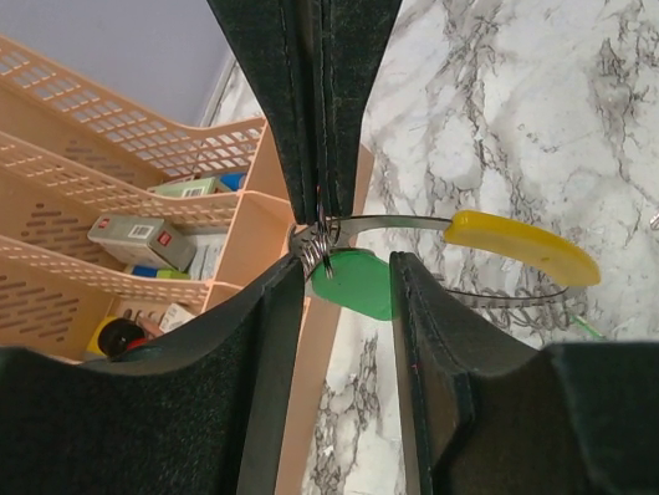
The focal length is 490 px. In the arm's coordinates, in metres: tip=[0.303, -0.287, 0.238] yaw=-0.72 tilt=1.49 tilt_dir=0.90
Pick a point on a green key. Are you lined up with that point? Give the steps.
Green key: pixel (358, 286)
Spot straight below the gripper: (346, 263)
Gap right in the picture ≈ 0.000 m
Gap up in the picture ≈ -0.004 m
Picture right, in the arm's axes = (cos(yaw), sin(yaw)) = (cos(-0.72), sin(-0.72)) = (0.752, -0.659)
Picture up, in the arm's axes = (-sin(yaw), cos(yaw)) = (0.659, 0.752)
Move = gap right · picture right + gap up · picture up = 0.000 · (0.752, -0.659) + (-0.004) · (0.659, 0.752) = (-0.003, -0.003) m
New position = tip + move = (0.303, -0.287) + (-0.003, -0.003) = (0.300, -0.290) m
Distance to move = √((-0.003)² + (-0.003)²) = 0.004 m
Lined up (within 0.02 m)? 0.004 < 0.02, so yes
